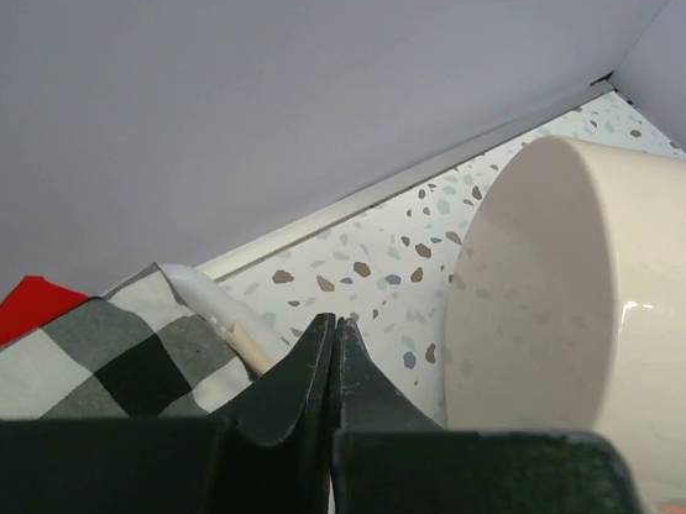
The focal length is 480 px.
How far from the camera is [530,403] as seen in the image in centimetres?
26.5

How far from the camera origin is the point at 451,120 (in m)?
0.547

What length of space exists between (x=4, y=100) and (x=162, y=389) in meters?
0.169

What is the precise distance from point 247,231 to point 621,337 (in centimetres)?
35.2

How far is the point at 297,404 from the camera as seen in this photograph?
8.1 centimetres

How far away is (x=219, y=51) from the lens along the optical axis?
0.953 ft

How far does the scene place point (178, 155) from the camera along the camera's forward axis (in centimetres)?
34.4

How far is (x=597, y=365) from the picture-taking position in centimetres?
20.9

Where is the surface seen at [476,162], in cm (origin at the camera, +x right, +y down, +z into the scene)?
(16.2, -11.5, 57.7)

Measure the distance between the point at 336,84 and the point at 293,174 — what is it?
0.334ft

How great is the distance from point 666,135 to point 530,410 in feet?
2.055

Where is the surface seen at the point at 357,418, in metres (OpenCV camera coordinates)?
(0.002, 0.025, 0.075)

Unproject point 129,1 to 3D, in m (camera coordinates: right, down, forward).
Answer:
(-0.105, -0.125, 0.235)

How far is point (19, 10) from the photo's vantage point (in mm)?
213

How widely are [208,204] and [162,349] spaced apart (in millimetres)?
162

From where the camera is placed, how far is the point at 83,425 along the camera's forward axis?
0.035 meters

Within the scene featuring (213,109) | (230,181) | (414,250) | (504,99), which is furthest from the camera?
(504,99)

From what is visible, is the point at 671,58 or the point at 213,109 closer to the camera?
the point at 213,109

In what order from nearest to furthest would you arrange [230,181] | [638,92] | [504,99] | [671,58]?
[230,181] < [504,99] < [671,58] < [638,92]

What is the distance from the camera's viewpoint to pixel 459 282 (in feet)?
1.463

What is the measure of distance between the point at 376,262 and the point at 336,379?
388 mm

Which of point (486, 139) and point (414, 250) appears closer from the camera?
point (414, 250)

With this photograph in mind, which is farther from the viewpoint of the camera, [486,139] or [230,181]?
[486,139]
